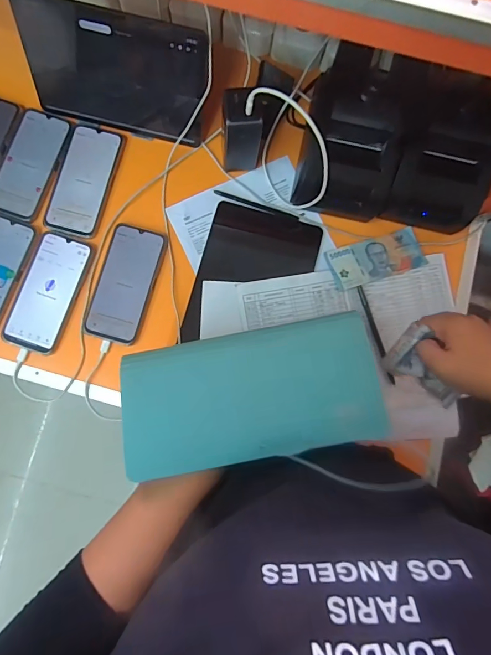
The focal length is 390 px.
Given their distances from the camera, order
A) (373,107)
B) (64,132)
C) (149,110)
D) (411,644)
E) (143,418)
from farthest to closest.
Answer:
(149,110), (64,132), (373,107), (143,418), (411,644)

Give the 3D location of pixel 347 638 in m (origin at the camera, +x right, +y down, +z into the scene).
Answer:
(0.051, 0.156, 0.215)

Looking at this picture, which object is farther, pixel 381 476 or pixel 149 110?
pixel 149 110

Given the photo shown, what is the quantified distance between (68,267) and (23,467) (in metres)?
1.479

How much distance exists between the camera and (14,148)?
0.565 meters

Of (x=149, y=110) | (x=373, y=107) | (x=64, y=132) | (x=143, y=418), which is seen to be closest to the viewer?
(x=143, y=418)

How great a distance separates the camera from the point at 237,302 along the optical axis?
57.3cm

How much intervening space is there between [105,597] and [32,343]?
33.8 cm

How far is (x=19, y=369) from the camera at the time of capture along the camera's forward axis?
0.547 meters

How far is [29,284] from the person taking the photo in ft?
1.821

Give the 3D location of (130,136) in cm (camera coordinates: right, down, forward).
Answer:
(-17.9, -29.8, 58.5)

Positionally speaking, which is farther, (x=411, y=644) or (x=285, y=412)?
(x=285, y=412)

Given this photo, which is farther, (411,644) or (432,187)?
(432,187)

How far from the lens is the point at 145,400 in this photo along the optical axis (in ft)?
1.347

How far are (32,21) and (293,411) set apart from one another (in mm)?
600

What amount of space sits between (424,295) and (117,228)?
0.470 meters

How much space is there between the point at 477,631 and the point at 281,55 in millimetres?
714

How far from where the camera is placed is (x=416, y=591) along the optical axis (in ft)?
0.757

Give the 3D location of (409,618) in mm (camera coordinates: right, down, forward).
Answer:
(84, 150, 221)

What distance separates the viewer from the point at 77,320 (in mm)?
557

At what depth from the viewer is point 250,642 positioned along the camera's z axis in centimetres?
21.4

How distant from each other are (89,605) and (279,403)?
24.9 centimetres

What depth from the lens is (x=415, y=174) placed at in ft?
1.798
